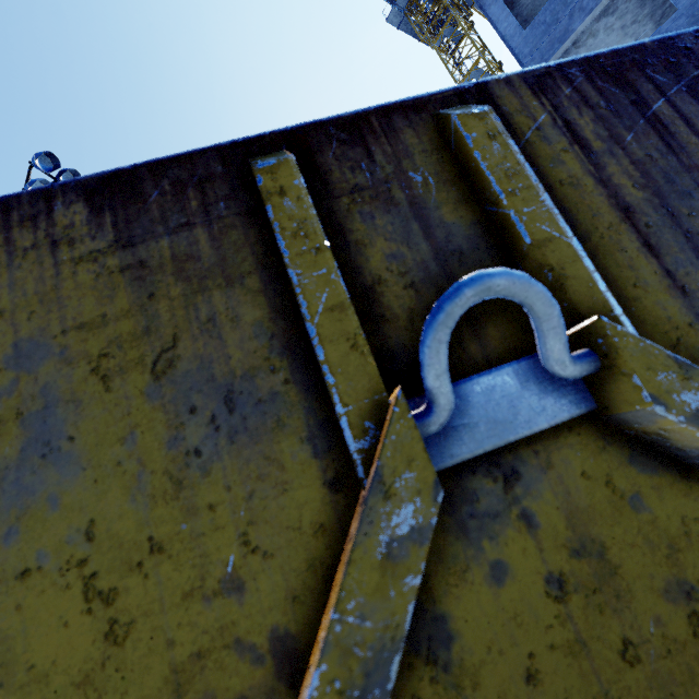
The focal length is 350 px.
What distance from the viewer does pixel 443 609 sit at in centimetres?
39

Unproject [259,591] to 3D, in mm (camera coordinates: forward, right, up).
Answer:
(391, -101, -271)

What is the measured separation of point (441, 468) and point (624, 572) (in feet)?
0.78

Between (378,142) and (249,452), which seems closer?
(249,452)

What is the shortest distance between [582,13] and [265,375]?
18.0m

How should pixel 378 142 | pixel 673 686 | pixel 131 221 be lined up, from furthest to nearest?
pixel 378 142 > pixel 131 221 > pixel 673 686

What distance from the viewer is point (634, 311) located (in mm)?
509

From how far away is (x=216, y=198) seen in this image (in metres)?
0.55

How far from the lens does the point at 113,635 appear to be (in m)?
0.38

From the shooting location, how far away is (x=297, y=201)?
1.64 feet

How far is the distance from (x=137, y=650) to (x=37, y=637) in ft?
0.35

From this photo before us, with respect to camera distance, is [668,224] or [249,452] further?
[668,224]

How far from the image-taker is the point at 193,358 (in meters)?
0.47

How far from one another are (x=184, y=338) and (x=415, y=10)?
4310 cm

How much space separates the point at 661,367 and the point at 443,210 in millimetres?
354

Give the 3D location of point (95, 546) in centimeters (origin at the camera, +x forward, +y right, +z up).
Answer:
(40, -29, -23)

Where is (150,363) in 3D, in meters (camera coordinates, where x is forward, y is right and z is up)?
(0.47, -0.27, -0.02)

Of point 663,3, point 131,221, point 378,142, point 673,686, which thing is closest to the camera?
point 673,686

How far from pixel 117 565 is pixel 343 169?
2.04 ft

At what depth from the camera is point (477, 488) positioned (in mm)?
430

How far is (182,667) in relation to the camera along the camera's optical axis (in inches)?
14.5

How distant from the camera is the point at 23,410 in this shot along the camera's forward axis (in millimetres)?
445

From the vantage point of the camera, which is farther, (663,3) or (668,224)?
(663,3)
